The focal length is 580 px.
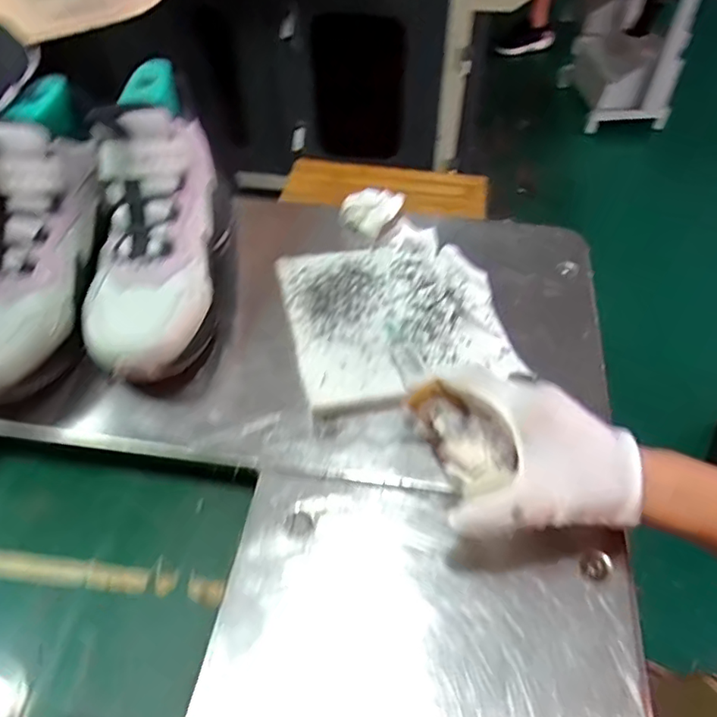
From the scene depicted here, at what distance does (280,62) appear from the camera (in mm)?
1414

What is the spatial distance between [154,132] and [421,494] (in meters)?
0.308

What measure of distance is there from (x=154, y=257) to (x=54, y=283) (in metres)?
0.077

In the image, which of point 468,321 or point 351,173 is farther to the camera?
point 351,173

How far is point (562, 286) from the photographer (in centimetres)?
50.2

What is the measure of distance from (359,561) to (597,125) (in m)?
2.129

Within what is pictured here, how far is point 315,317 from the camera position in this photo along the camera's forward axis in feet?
1.501

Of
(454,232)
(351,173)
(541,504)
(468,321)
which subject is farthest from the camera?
(351,173)

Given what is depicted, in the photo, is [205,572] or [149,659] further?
[205,572]

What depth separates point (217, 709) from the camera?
1.006ft

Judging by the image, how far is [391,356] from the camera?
0.425 m

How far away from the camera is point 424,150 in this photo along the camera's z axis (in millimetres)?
1598

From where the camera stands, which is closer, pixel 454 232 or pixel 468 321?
pixel 468 321

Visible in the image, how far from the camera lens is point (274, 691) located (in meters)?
0.314

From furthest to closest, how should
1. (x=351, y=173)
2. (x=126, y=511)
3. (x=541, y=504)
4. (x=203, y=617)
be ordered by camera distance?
(x=351, y=173)
(x=126, y=511)
(x=203, y=617)
(x=541, y=504)

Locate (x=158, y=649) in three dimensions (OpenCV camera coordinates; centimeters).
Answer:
(-12.1, 17.6, 35.2)

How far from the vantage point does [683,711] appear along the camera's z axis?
1.425 ft

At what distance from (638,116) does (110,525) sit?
2305 millimetres

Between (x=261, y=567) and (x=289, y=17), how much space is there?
1.311m

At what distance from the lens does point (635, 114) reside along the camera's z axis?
210.4 cm

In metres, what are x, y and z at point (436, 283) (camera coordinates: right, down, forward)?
(0.064, -0.062, 0.476)

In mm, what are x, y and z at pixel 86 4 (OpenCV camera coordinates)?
(-386, -504, 827)

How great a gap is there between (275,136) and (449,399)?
4.473 ft
